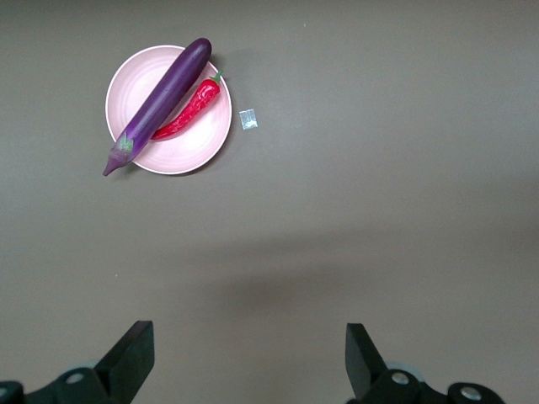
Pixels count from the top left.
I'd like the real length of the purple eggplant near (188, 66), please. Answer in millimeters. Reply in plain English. 256 mm end to end.
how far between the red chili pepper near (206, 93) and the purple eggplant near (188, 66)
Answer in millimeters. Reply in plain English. Estimated: 44 mm.
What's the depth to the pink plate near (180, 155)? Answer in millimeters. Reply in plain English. Estimated at 530 mm.
